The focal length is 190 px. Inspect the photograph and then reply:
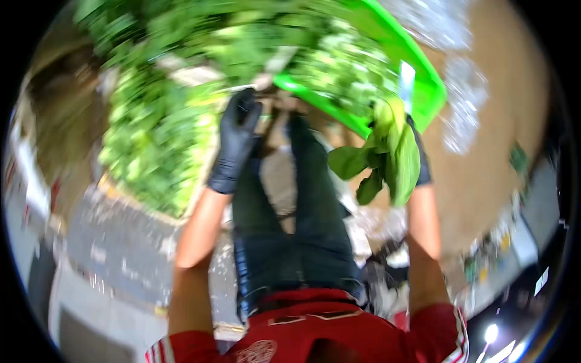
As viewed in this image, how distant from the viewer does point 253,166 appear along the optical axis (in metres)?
0.705

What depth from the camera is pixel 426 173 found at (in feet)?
0.943

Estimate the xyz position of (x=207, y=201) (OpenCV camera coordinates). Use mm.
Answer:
(-133, 33, 287)

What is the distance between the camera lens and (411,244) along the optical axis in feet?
1.006

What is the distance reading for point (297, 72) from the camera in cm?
71.3

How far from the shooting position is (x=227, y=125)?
26.9cm

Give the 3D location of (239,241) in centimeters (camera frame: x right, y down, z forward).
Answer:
(-14.3, 17.3, 50.6)

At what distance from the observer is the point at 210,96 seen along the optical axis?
16.03 inches

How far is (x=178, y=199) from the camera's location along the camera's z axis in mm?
678

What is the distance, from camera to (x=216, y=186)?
27.7 centimetres

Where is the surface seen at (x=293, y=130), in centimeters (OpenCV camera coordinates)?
(2.4, -24.3, 87.0)

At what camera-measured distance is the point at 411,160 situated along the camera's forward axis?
225mm

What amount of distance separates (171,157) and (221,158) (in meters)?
0.367
